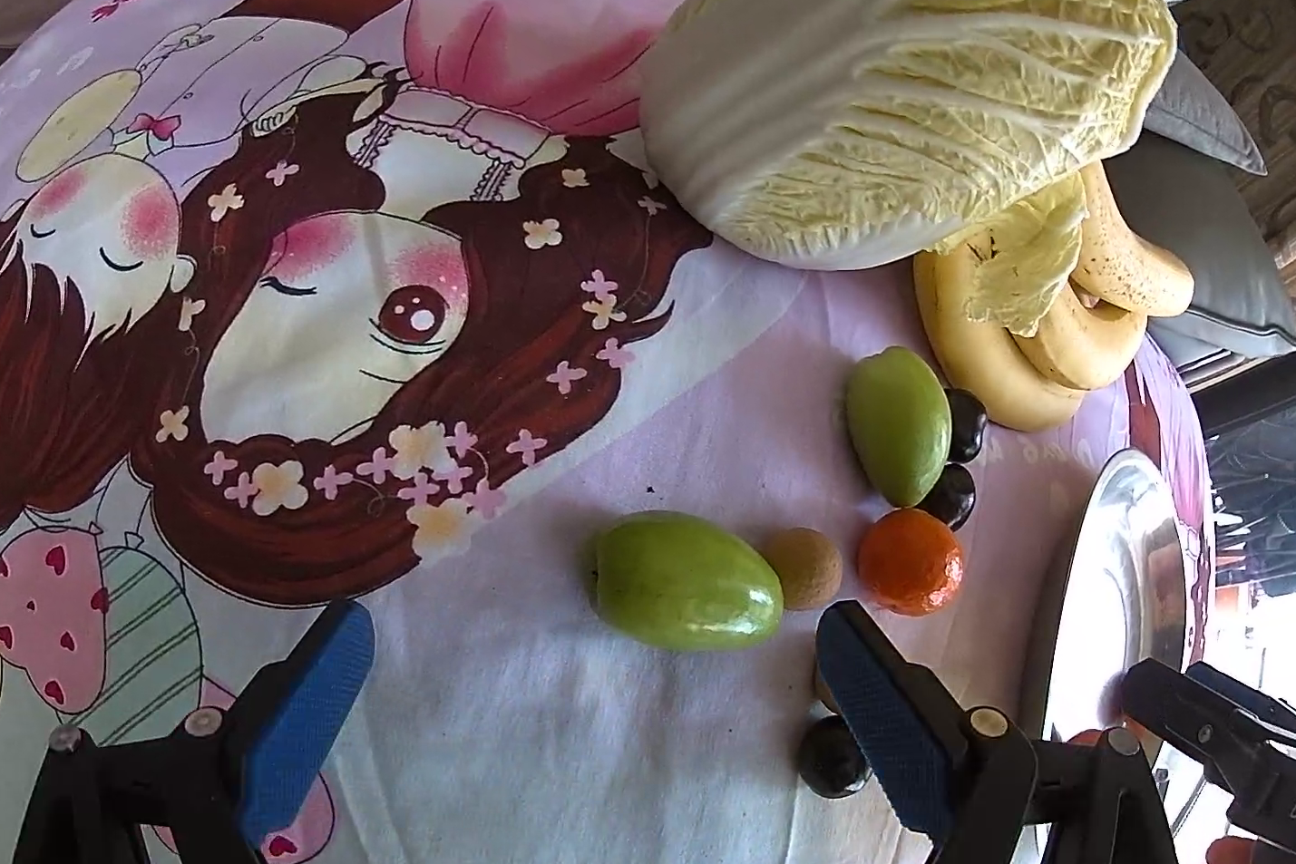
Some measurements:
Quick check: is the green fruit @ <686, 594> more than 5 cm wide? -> nope
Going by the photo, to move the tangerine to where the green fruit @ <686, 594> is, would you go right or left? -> left
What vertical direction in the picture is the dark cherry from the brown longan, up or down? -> down
